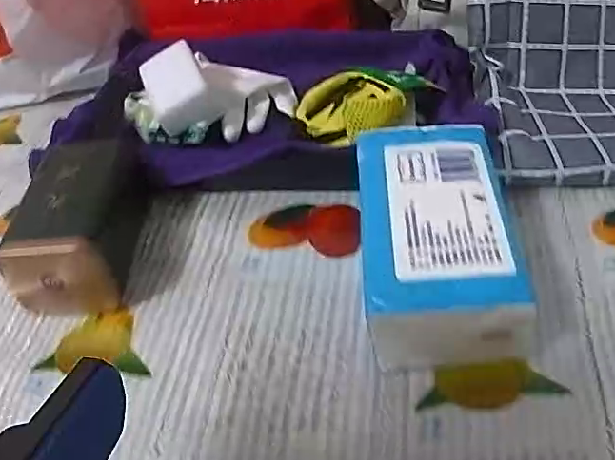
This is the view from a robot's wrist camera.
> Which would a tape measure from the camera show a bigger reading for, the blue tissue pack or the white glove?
the white glove
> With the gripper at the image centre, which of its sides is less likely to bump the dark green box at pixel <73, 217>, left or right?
right
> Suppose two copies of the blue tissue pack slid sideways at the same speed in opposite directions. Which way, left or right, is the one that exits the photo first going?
right
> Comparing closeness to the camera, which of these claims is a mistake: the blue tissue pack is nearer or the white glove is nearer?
the white glove is nearer
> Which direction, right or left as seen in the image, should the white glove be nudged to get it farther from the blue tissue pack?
left
